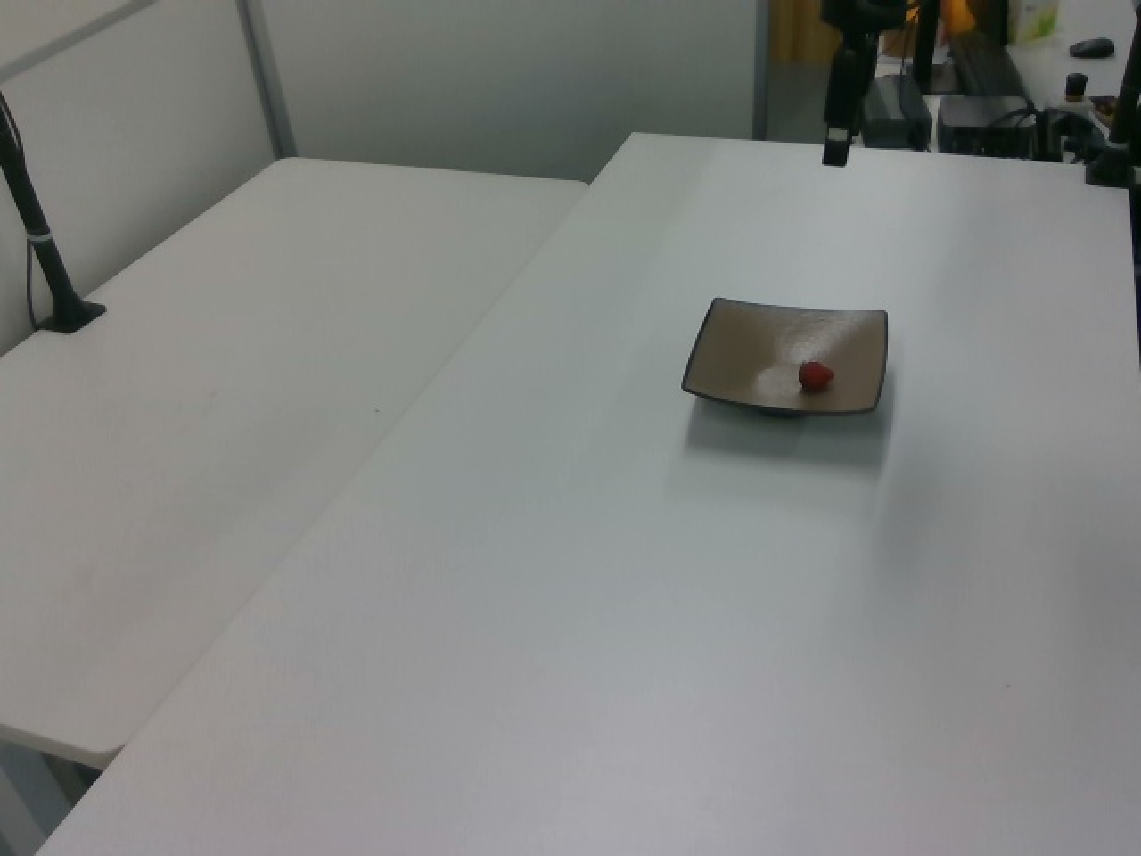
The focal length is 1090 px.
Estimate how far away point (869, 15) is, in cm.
92.4
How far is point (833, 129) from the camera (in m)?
0.964
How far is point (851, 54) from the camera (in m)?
0.921
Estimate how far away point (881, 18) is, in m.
0.926
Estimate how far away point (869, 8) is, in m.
0.921
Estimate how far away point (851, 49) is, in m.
0.943
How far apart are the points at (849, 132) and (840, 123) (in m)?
0.027
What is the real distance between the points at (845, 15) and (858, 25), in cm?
1.4
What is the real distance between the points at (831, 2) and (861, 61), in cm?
6.5
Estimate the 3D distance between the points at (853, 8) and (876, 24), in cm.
2.4
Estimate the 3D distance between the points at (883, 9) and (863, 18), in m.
0.017
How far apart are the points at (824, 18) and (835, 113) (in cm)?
8.6
